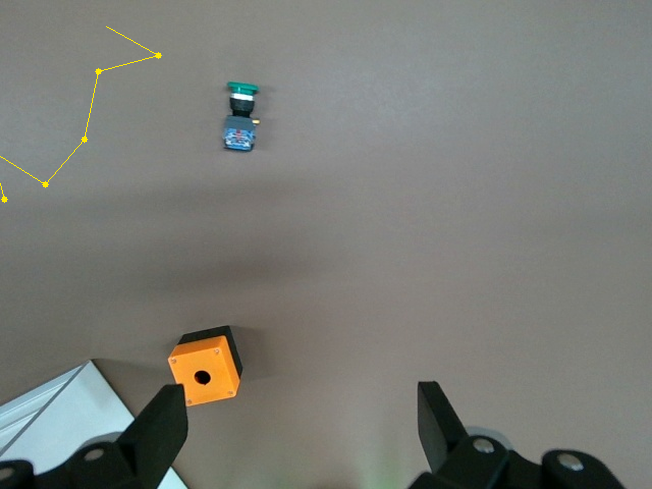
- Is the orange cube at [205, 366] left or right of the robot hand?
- left
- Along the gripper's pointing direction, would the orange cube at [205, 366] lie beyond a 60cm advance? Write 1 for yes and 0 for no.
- 0
